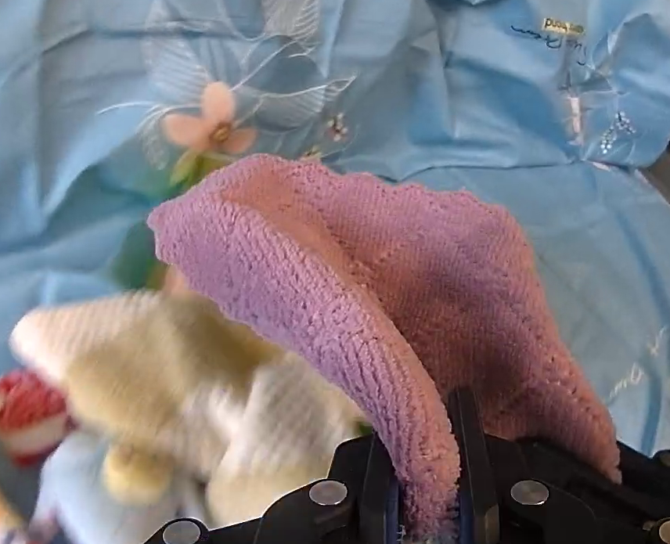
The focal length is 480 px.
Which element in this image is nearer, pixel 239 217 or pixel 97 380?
pixel 239 217

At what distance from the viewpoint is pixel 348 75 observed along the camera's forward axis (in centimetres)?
39.8

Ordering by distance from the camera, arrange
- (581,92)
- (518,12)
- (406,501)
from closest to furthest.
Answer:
(406,501) → (518,12) → (581,92)

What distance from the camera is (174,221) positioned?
0.435 feet

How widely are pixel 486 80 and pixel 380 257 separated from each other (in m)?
0.477

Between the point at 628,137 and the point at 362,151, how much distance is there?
0.500 m

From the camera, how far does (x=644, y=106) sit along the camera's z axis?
2.042 ft

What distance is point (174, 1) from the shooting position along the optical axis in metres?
0.287

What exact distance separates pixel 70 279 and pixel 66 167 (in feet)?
0.257

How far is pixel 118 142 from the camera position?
1.022 ft

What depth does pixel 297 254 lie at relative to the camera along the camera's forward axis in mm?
116

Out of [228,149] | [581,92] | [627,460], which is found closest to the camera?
[627,460]

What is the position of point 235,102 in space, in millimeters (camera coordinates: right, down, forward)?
(-78, -126, 344)

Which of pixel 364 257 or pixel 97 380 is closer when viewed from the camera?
pixel 364 257

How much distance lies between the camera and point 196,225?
5.14 inches

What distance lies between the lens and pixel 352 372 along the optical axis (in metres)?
0.097

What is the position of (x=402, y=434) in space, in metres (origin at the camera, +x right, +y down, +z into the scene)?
(0.012, 0.031, 0.089)

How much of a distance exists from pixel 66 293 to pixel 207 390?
17.8 centimetres

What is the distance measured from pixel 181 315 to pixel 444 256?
15.0cm

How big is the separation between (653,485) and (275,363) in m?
0.174

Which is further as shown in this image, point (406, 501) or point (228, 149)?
point (228, 149)

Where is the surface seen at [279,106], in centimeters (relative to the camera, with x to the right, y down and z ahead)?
(-4.8, -13.2, 37.3)

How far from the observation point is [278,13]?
0.329 metres
